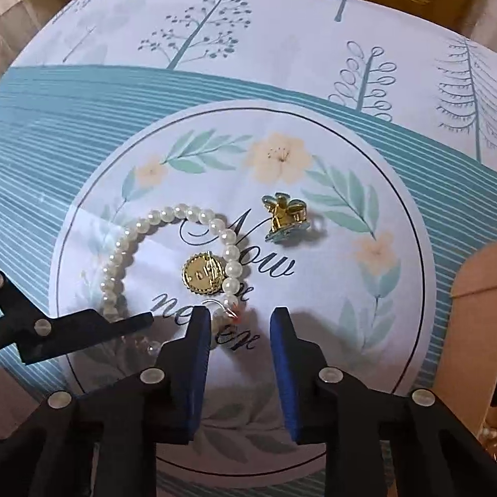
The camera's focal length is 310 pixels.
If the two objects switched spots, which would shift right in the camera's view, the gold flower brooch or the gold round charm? the gold round charm
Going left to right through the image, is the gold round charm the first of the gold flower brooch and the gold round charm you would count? yes
